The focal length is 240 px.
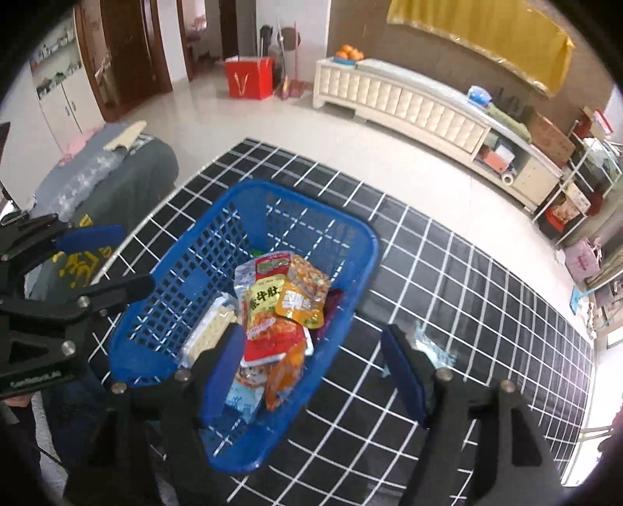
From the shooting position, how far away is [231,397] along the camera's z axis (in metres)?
0.21

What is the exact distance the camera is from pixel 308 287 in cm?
27.2

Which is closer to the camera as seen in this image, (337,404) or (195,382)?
(195,382)

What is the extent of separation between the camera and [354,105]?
1236mm

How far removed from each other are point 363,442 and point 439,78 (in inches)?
70.35

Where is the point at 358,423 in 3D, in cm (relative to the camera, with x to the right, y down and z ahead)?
(5.5, 19.0, 23.5)

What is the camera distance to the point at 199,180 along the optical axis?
16.31 inches

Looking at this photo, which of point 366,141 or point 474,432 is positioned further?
point 366,141

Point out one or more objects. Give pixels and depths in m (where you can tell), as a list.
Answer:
- cracker pack [210, 331]: 0.240 m
- clear wrapped snack [432, 346]
- blue plastic basket [187, 265]: 0.216 m
- long white cabinet [409, 105]: 1.062 m
- red bag [249, 78]: 1.291 m
- black grid-patterned table [467, 311]: 0.310 m

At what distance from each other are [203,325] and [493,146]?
1.58m

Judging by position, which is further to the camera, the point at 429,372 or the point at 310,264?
the point at 310,264

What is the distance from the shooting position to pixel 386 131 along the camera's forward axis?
128.0cm

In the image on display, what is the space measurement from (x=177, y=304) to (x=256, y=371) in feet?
0.37

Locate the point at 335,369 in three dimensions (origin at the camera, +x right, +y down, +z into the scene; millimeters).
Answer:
(27, 128, 268)

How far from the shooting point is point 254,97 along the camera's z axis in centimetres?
144.1

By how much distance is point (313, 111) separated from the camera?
4.470ft

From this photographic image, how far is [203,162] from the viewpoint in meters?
1.09

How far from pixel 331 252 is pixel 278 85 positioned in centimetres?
184.7
